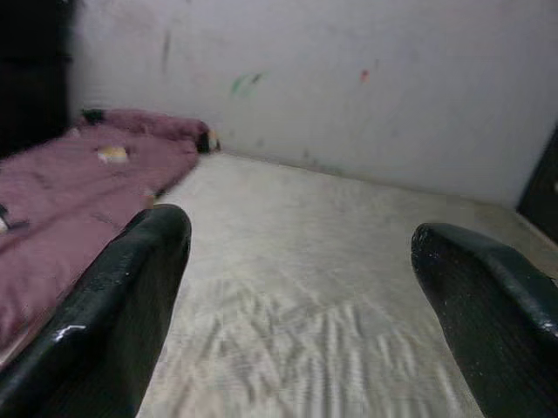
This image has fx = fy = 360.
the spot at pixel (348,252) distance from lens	33.7 in
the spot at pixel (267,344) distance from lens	22.3 in
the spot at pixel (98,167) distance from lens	38.6 in
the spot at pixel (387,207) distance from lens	44.7 in
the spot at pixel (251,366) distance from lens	20.7 in
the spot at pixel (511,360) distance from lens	2.5 in
